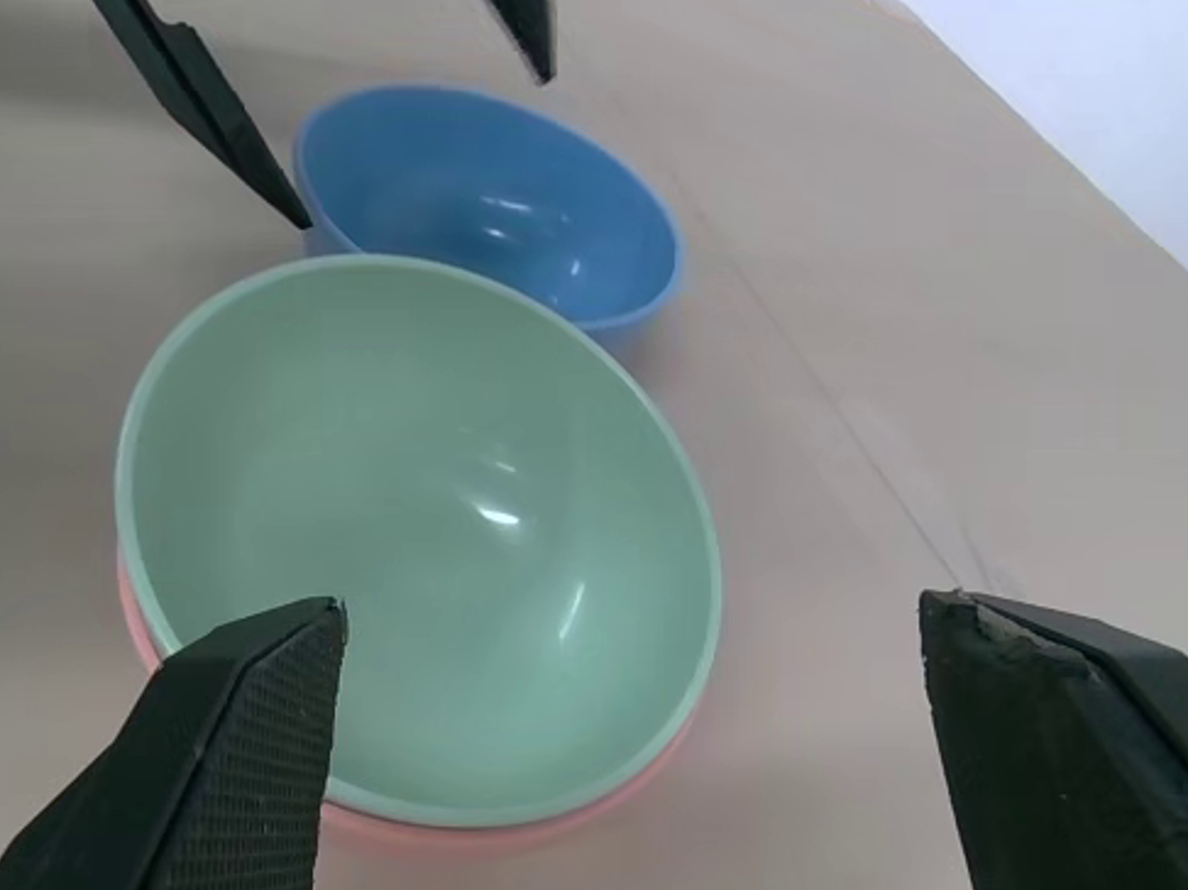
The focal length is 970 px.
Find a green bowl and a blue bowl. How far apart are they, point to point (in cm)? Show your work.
Green bowl: pixel (380, 433), depth ≈ 24.9 cm
Blue bowl: pixel (451, 177), depth ≈ 33.5 cm
Difference across the image ≈ 9.8 cm
Depth difference = 33.5 - 24.9 = 8.6 cm
Distance = √(difference across the image² + depth difference²) = √(9.8² + 8.6²) = 13.0 cm
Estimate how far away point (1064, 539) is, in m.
0.39
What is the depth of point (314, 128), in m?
0.30
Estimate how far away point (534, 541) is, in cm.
26.6
